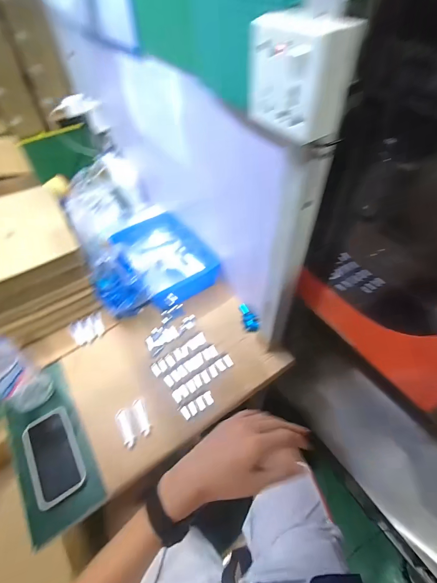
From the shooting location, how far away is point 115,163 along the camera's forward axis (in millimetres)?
1083

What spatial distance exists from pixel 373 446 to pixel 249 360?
22.92 inches

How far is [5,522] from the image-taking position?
0.826 metres

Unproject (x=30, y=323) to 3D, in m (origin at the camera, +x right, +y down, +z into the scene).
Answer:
(-0.495, 0.083, 0.772)

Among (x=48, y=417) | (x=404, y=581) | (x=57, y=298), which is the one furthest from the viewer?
(x=404, y=581)

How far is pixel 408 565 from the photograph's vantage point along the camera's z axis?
107.6 centimetres

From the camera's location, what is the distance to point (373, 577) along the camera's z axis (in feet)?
3.494

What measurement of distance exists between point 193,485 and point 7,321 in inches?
25.73

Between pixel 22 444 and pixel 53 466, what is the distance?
86 millimetres

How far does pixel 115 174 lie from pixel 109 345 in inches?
25.74

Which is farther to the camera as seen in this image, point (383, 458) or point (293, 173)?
point (383, 458)

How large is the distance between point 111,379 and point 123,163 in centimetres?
78.5

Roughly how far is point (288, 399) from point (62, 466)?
2.393 ft

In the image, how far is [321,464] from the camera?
1253 millimetres

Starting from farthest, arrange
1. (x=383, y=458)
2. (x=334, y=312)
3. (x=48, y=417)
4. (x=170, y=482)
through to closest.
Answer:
(x=383, y=458) → (x=48, y=417) → (x=334, y=312) → (x=170, y=482)

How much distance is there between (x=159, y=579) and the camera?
0.547 meters

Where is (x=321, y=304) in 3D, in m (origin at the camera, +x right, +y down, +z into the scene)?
(0.205, 0.025, 0.581)

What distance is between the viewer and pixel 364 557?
3.581 ft

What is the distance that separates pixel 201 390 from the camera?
67.2 centimetres

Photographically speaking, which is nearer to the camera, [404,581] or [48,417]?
[48,417]

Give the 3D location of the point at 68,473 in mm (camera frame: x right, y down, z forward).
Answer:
(-294, 357, 578)

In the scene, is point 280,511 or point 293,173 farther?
point 280,511

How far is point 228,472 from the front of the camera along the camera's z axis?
34.1 centimetres
